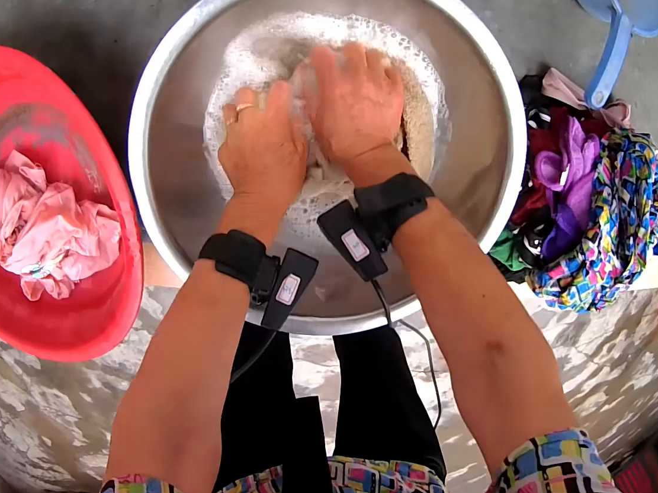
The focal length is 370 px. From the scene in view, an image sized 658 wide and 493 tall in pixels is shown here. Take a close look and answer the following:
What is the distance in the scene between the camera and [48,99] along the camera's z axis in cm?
21.5

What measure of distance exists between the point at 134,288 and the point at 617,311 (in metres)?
1.879

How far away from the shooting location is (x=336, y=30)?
289 mm

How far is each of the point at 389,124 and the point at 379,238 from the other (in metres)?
0.105

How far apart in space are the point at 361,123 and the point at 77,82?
1.032 feet

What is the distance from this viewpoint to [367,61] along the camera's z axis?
0.294 metres

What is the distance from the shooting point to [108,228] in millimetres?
356

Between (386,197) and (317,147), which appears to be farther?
(317,147)

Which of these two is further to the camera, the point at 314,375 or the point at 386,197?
the point at 314,375

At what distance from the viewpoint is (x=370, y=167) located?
0.287 m

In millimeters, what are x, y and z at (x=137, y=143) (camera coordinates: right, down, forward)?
(-154, -81, 255)

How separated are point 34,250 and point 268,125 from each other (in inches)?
11.78

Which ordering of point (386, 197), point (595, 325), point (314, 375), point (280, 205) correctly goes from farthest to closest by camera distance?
point (595, 325) → point (314, 375) → point (280, 205) → point (386, 197)

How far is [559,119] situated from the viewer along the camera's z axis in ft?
1.081

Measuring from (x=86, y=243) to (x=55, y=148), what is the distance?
11.5cm

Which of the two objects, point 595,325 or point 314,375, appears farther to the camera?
point 595,325

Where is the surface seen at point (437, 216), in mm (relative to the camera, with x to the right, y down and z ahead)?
(82, -22, 267)

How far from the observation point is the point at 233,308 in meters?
0.264

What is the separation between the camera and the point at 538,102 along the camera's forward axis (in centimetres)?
33.8

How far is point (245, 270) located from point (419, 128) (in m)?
0.209

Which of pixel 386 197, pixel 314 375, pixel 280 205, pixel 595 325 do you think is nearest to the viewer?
pixel 386 197

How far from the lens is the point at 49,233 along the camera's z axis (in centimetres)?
31.5

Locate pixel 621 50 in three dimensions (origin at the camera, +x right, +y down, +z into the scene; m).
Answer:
(0.309, -0.197, 0.244)
